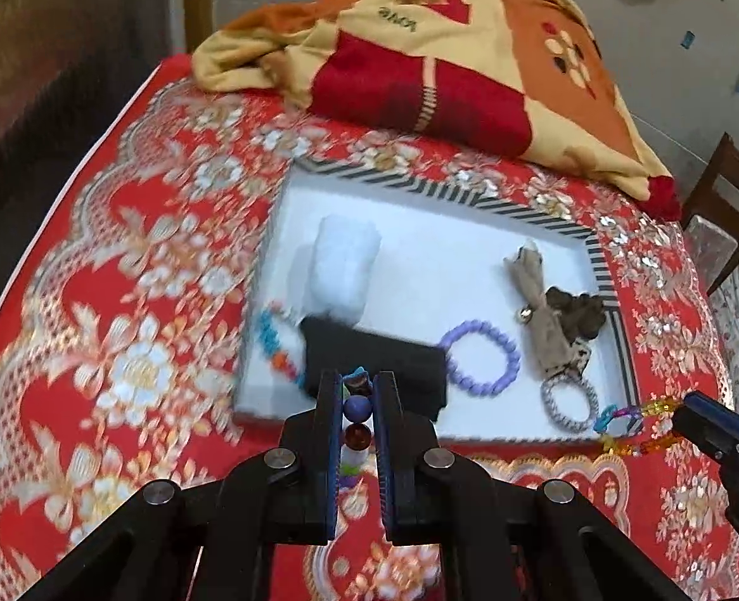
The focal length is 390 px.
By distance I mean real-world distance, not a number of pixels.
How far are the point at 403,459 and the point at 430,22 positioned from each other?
0.55m

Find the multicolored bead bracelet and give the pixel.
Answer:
[355, 416]

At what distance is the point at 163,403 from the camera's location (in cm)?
23.6

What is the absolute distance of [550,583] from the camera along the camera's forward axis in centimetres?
4.9

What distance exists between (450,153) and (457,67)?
124 millimetres

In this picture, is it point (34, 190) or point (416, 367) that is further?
point (34, 190)

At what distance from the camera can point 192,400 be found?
24.2 centimetres

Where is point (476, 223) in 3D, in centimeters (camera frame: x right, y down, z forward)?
(10.9, -7.8, 38.1)

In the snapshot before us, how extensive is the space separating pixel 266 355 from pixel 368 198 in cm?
18.1

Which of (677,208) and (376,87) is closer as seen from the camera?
(376,87)

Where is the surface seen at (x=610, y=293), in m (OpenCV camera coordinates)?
(0.243, -0.006, 0.341)

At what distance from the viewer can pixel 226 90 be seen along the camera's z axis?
0.42m

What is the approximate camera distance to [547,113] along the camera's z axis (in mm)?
448

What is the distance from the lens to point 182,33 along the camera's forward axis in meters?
0.57

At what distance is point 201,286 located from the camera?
11.25 inches

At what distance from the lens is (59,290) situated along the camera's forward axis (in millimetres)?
252

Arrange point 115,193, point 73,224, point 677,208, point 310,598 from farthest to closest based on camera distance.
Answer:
point 677,208 > point 115,193 > point 73,224 > point 310,598

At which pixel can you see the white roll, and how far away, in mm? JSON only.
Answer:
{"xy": [343, 271], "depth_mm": 267}

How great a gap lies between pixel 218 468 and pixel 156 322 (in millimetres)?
118
